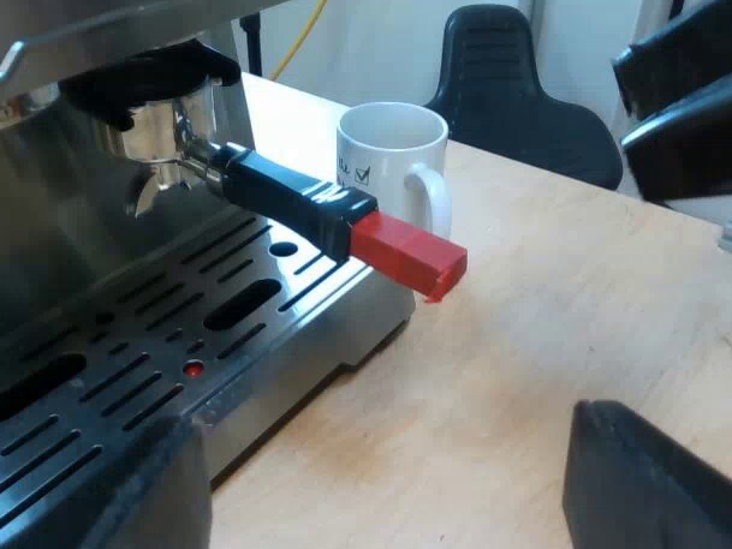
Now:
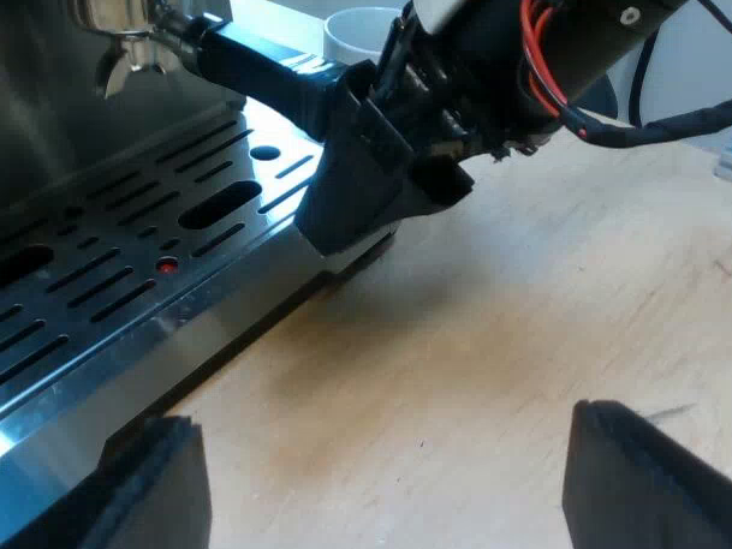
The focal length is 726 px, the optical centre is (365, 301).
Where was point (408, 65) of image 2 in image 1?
moved
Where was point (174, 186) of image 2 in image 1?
[199, 287]
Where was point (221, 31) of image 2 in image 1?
[244, 161]
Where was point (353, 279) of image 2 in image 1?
[370, 364]
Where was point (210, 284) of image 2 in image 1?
[235, 386]
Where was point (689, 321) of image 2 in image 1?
[699, 400]
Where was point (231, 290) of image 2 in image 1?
[254, 390]
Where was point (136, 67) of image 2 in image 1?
[164, 186]
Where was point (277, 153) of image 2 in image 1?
[294, 248]
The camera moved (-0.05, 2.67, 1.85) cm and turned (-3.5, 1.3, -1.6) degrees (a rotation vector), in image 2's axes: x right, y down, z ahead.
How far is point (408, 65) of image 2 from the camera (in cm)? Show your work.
In image 1: it moved, so can't triangulate
Depth ~ 25.4 cm
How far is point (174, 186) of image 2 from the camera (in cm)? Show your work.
In image 1: (199, 287)
Lens distortion: small
Corrected for the turn = (199, 287) rotated by (3.5, -1.3, 1.6) degrees = (182, 237)
Disparity in y = 237 - 186 = 51 px
Pixels from centre = 237 - 301 = -64 px
Depth = (focal length * move down - pixels from centre * move ahead) / disparity = (726 * 2.67 - (-64) * 1.85) / 51 = (1938.42 - (-118.4)) / 51 = 2056.82 / 51 = 40.3 cm
